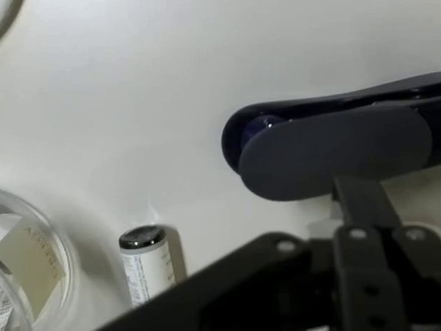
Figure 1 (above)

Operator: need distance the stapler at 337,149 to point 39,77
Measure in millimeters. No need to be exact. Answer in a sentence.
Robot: As the crow flies, the stapler at 337,149 to point 39,77 is 154 mm.
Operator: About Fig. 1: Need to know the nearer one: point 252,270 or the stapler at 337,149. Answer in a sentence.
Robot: In the comparison between point 252,270 and the stapler at 337,149, the closer to the camera is point 252,270.
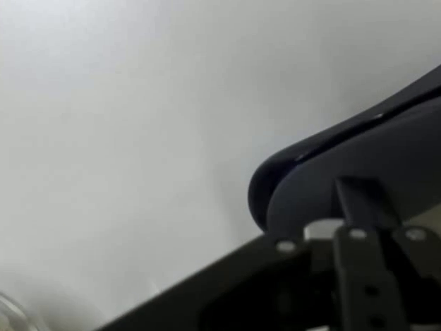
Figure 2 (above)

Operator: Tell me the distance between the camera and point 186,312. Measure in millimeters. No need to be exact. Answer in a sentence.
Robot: Point 186,312 is at a depth of 98 mm.
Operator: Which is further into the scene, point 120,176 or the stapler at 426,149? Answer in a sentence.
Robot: Between point 120,176 and the stapler at 426,149, the object deeper in the scene is point 120,176.
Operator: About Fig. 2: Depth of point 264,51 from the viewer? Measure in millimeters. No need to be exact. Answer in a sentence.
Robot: Point 264,51 has a depth from the camera of 198 mm.
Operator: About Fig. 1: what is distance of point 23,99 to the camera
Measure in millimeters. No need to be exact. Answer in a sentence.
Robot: Point 23,99 appears at a camera distance of 271 mm.
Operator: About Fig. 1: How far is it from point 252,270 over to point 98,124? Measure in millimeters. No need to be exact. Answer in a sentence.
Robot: Point 252,270 and point 98,124 are 180 mm apart.
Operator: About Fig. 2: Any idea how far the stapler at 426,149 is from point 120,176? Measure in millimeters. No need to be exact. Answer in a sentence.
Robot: Going straight from the stapler at 426,149 to point 120,176 covers 118 mm.
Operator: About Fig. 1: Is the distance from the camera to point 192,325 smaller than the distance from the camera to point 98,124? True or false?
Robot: true
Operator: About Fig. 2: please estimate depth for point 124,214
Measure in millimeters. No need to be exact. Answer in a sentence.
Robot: Point 124,214 lies at roughly 216 mm from the camera.
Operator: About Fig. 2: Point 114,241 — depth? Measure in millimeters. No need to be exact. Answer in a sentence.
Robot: The depth of point 114,241 is 219 mm.
